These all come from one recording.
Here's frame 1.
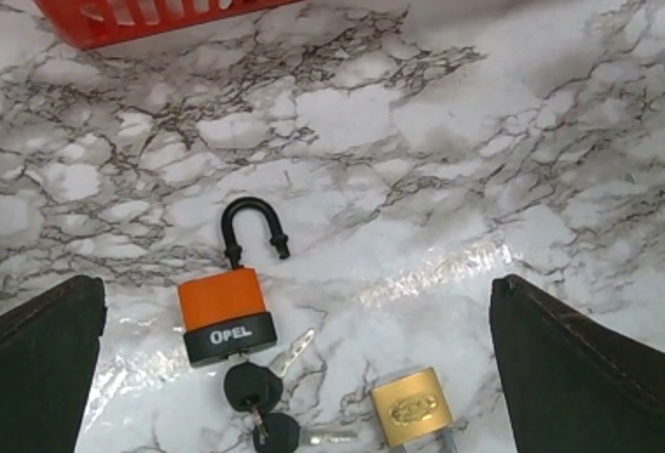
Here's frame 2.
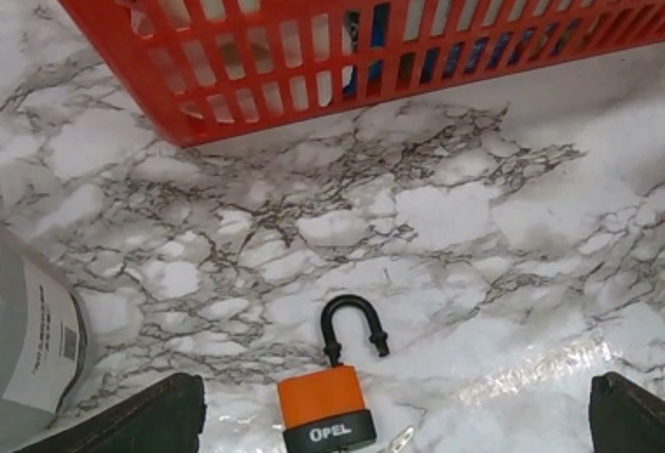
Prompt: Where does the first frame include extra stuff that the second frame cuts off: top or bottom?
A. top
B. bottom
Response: B

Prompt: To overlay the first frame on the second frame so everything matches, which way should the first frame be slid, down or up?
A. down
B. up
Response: A

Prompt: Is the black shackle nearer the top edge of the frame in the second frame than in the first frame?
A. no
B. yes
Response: A

